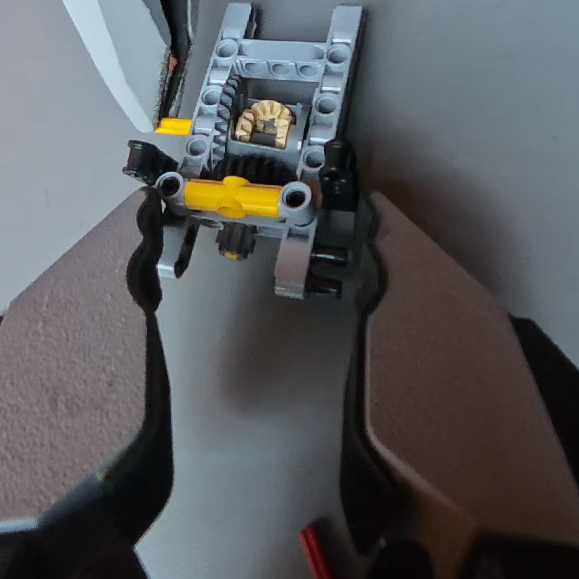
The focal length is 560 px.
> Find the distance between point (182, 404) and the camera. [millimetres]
155 millimetres
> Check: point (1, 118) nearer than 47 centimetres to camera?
Yes
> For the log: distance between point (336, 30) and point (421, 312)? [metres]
0.096 metres
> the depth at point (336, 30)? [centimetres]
15.3 centimetres
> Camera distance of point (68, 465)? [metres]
0.070 metres
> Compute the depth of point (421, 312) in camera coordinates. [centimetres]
9.5 centimetres
